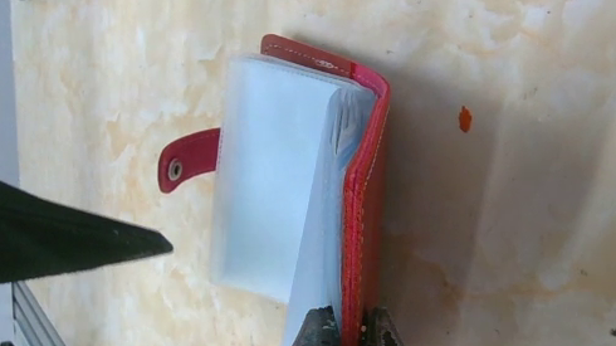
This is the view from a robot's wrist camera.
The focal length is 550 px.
Does the end effector need a leftward or rightward shift to align with the red cover at (190, 154)?
Answer:
I'd say left.
how far away is the red cover at (190, 154) from the camera in this shot
(in cm)
Answer:
Its depth is about 22.4 cm.
